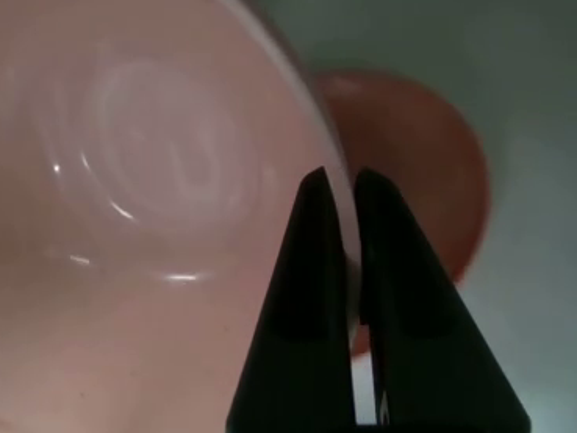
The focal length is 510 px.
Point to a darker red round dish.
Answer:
(422, 172)

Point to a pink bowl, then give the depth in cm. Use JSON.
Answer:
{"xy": [82, 150], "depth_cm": 16.4}

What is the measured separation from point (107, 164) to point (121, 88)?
26mm

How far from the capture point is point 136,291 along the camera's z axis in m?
0.172

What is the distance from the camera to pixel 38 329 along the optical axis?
0.535 feet

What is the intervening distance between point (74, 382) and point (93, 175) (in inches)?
2.52

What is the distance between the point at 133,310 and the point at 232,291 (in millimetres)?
34

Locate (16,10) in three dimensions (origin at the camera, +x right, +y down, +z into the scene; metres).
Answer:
(-0.073, -0.056, 0.138)

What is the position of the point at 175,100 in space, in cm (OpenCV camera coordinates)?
(-3.3, -3.4, 15.0)

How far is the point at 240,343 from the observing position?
0.154 meters

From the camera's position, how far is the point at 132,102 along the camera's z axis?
0.154 metres

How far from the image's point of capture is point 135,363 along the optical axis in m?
0.162

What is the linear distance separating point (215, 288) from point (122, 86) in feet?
0.224

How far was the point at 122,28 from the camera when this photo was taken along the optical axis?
0.140 meters

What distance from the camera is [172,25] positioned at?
0.440ft

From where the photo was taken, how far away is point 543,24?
22.2 cm
